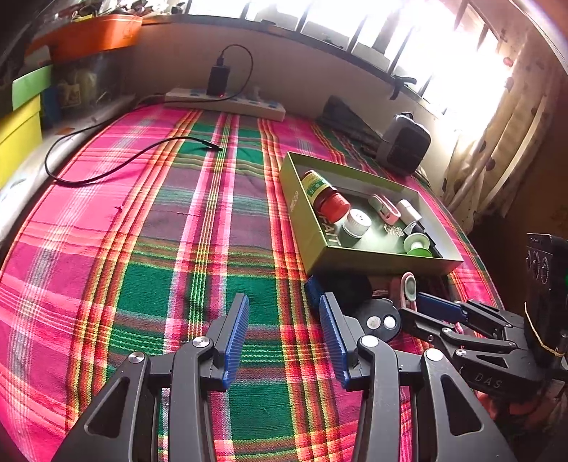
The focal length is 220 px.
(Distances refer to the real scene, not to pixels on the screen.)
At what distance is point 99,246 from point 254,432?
6.71 inches

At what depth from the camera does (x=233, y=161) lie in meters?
0.258

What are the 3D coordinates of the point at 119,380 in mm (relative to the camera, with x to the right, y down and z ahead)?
(-56, 50, 46)

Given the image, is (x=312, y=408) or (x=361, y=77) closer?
(x=312, y=408)

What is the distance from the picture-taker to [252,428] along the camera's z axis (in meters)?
0.088

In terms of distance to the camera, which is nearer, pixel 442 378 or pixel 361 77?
pixel 442 378

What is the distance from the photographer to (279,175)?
10.39 inches

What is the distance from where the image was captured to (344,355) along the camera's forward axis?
69mm

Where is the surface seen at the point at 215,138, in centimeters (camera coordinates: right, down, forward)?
(-9.9, -13.6, 29.5)

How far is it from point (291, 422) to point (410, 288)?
142 mm

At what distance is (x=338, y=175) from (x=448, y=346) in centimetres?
23.6

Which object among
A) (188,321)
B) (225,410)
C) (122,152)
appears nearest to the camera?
(225,410)

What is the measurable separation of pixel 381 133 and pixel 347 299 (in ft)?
1.963

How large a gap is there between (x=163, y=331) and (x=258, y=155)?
0.798 ft

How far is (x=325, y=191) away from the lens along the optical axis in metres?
0.220

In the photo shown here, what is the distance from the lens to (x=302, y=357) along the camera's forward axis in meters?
0.130

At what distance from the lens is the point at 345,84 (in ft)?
1.562

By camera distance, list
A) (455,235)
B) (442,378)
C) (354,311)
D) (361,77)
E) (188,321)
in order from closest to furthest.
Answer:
(442,378)
(188,321)
(354,311)
(455,235)
(361,77)

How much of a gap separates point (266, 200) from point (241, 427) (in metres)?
0.200

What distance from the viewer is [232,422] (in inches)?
3.44

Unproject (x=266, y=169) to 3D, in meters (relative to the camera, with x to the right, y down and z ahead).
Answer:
(-0.022, -0.077, 0.270)

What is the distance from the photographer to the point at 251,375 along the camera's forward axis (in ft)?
0.367

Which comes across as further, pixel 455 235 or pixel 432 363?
pixel 455 235
